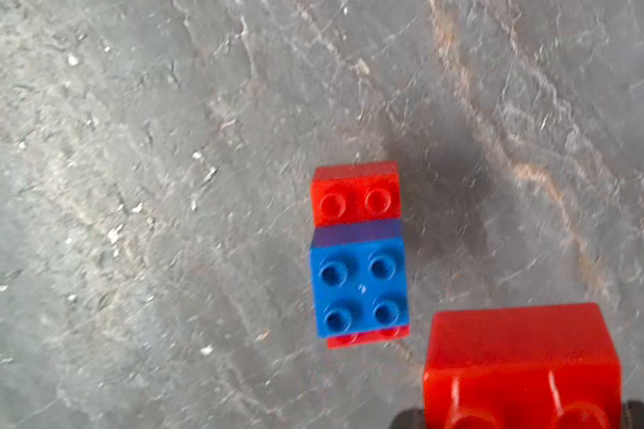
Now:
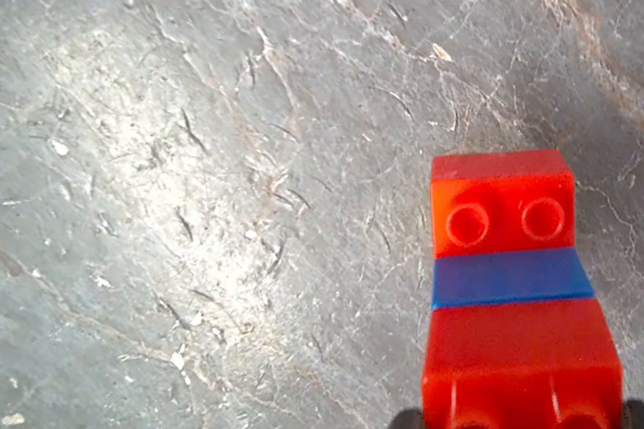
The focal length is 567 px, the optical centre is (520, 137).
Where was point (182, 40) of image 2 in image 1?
[186, 10]
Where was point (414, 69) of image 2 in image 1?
[342, 72]
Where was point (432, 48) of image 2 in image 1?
[357, 61]
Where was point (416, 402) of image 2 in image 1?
[287, 307]
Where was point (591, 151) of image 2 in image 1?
[449, 155]
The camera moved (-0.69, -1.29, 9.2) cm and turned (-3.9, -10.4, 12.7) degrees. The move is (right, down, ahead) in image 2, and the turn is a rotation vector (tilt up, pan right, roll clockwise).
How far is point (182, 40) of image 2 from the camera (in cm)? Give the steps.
Match in image 1: (186, 10)
Lens distortion: small, but non-square pixels can throw off triangulation
Depth ≈ 16.2 cm
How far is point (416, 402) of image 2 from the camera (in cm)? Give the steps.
Match in image 1: (287, 307)
Lens distortion: small, but non-square pixels can throw off triangulation
Depth ≈ 19.8 cm
